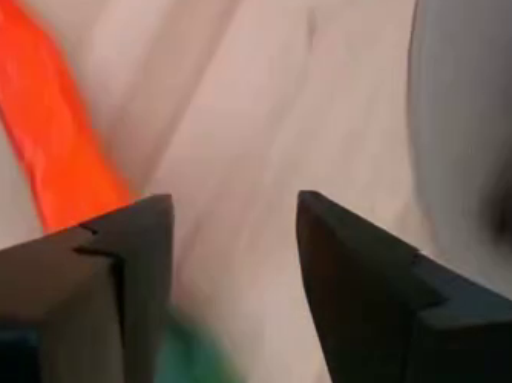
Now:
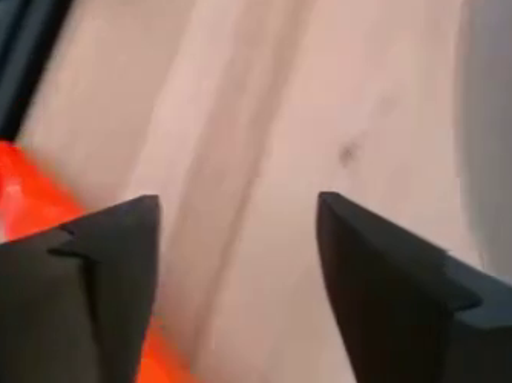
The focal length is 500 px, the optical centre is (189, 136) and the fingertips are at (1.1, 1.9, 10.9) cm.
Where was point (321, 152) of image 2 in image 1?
[289, 20]
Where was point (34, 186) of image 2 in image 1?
[8, 7]
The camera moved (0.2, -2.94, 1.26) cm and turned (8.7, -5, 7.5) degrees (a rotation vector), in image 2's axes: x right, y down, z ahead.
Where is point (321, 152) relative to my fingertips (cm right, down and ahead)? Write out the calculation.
Match in image 1: (289, 20)
Lens distortion: small
With the camera's turn undone = (289, 20) rotated by (-8.7, 5, -7.5) degrees = (321, 81)
Parallax in y = 81 - 152 = -71 px
Pixels from centre = 81 - 136 = -55 px
Depth = (focal length × move down - pixels from centre × move ahead) / parallax = (500 × (-2.94) - (-55) × 1.26) / (-71) = (-1470 - (-69.3)) / (-71) = -1400.7 / (-71) = 19.7 cm
Right of the camera = (x - centre x) × depth / focal length = (321 - 189) × 19.7 / 500 = 5.2 cm
Down from the camera = (y - centre y) × depth / focal length = (152 - 136) × 19.7 / 500 = 0.6 cm
Offset = (right, down, depth) - fingertips = (5.2, 0.6, 19.7) - (1.1, 1.9, 10.9) = (4.1, -1.3, 8.8) cm
Between the fingers? no
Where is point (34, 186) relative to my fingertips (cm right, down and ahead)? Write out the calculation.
Match in image 1: (8, 7)
Lens distortion: small
With the camera's turn undone = (8, 7) rotated by (-8.7, 5, -7.5) degrees = (50, 108)
Parallax in y = 108 - 186 = -78 px
Pixels from centre = 108 - 136 = -28 px
Depth = (focal length × move down - pixels from centre × move ahead) / parallax = (500 × (-2.94) - (-28) × 1.26) / (-78) = (-1470 - (-35.28)) / (-78) = -1434.72 / (-78) = 18.4 cm
Right of the camera = (x - centre x) × depth / focal length = (34 - 189) × 18.4 / 500 = -5.7 cm
Down from the camera = (y - centre y) × depth / focal length = (186 - 136) × 18.4 / 500 = 1.8 cm
Offset = (right, down, depth) - fingertips = (-5.7, 1.8, 18.4) - (1.1, 1.9, 10.9) = (-6.8, -0.1, 7.5) cm
Between the fingers? no
